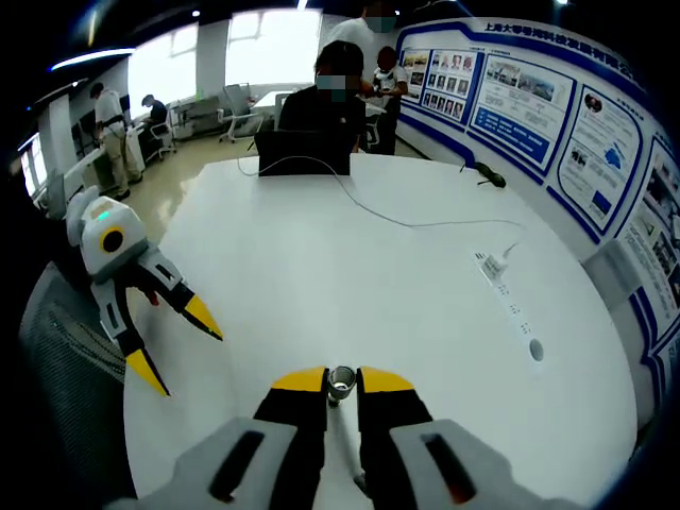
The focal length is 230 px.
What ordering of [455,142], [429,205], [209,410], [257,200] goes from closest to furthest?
[209,410], [257,200], [429,205], [455,142]

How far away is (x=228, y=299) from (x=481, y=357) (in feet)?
1.120

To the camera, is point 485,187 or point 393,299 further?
point 485,187

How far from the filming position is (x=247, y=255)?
1.028ft

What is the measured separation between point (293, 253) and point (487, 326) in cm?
31.1

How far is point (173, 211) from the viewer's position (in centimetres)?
156.6

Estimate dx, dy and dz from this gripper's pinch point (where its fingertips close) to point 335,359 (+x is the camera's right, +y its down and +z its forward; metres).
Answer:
(-0.013, 0.044, 0.101)

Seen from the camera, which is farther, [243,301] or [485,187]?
[485,187]

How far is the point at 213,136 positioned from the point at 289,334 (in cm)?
440.3

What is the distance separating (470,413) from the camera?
186 millimetres

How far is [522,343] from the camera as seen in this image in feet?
0.827

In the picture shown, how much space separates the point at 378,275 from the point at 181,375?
291 millimetres

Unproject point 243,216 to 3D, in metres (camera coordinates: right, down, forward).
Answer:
(-0.183, -0.085, 0.377)

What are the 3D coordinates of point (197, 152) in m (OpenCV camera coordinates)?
(-2.219, -1.663, 2.555)

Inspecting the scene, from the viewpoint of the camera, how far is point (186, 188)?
72.42 inches

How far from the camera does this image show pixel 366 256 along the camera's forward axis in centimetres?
34.1

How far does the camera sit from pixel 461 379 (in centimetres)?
21.7

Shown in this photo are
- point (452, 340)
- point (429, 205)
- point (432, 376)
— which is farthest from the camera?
point (429, 205)

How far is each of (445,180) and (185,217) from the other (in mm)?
709

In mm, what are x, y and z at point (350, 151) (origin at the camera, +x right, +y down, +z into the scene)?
(15, -265, 490)

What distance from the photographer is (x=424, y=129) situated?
2913mm

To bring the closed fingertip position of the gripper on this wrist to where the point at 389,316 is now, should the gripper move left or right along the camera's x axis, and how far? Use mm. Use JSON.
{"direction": "right", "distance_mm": 53}

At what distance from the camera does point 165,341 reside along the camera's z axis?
20.0cm

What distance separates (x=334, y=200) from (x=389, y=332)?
0.288m

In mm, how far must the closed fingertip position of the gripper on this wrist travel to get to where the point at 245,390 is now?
140

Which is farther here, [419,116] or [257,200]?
[419,116]

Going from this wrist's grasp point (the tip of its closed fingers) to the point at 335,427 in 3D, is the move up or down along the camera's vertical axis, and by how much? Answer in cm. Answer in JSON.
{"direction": "down", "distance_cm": 9.9}
